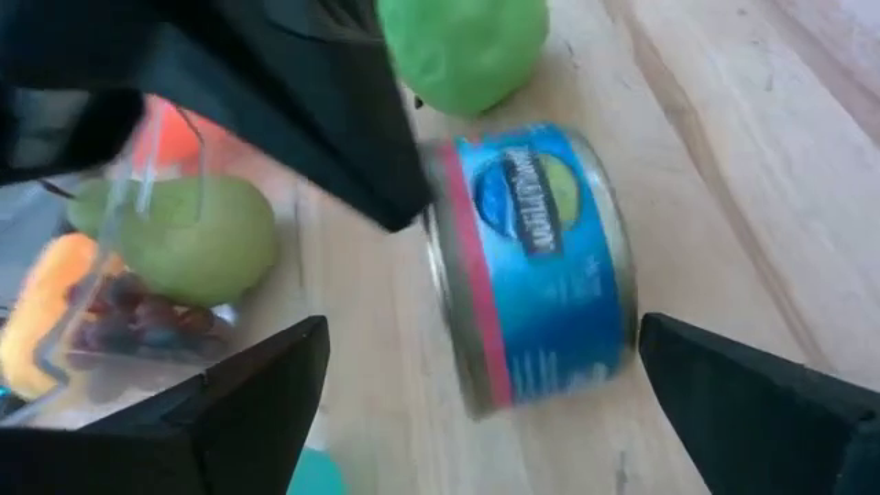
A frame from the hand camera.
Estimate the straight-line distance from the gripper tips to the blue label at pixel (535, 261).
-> 2.2 centimeters
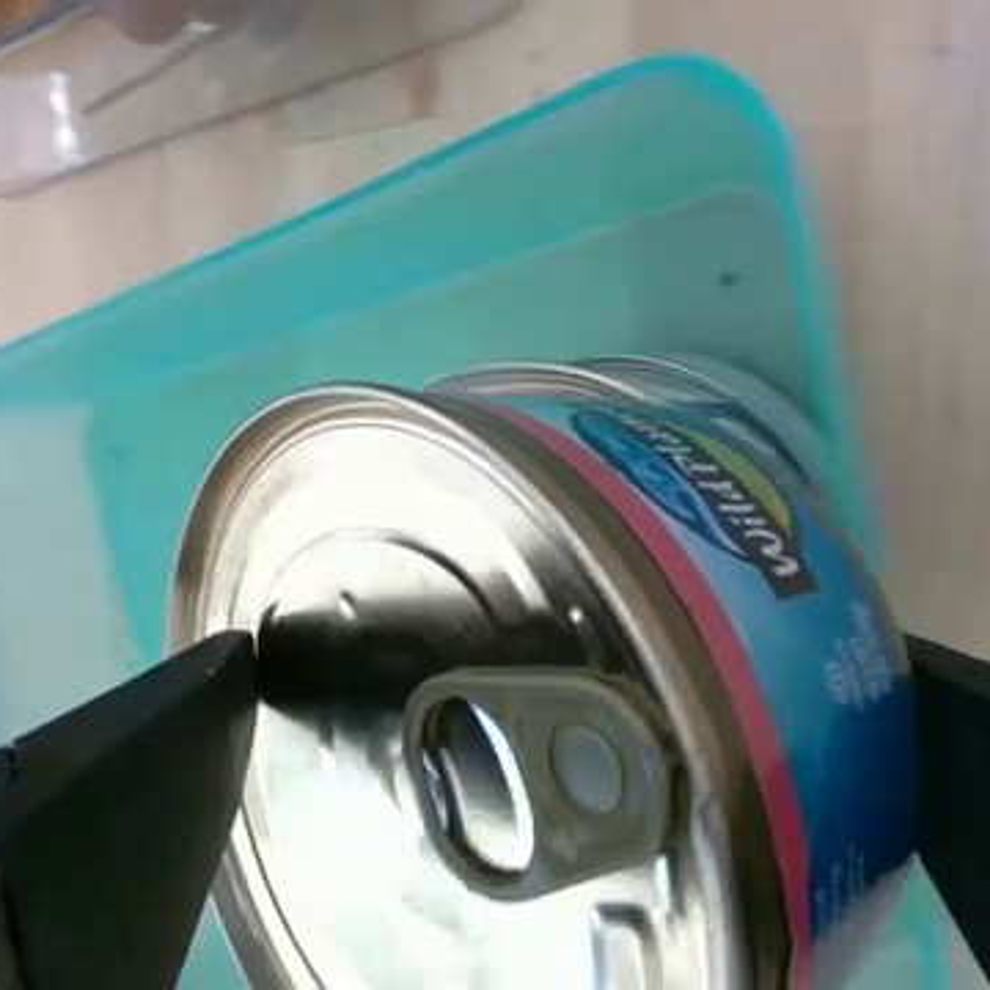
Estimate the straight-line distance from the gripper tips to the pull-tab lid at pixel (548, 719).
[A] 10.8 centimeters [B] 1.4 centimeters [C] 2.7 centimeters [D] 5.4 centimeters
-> C
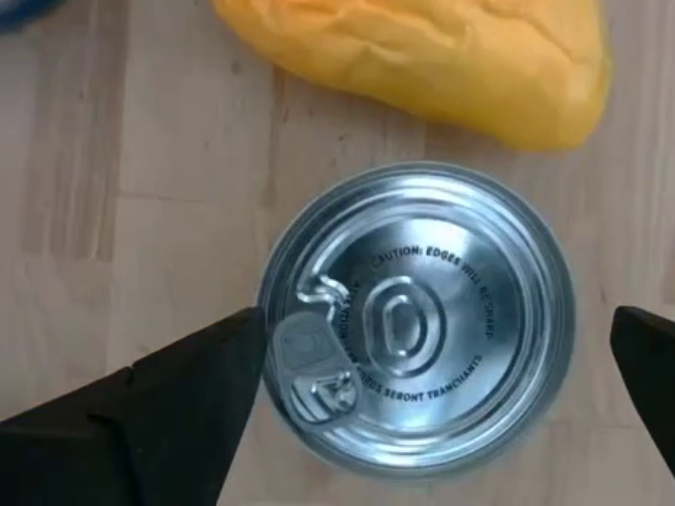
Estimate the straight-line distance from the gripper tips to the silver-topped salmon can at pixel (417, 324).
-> 1.6 centimeters
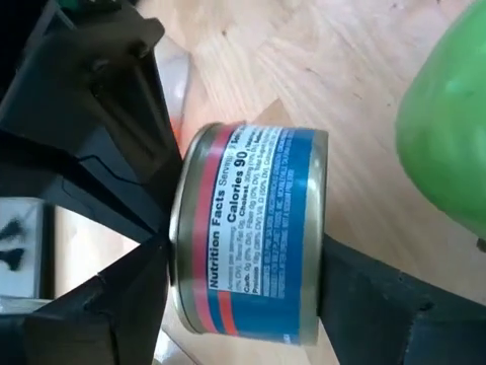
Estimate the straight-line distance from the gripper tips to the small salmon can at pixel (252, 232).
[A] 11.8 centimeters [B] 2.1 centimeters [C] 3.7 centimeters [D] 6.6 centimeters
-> B
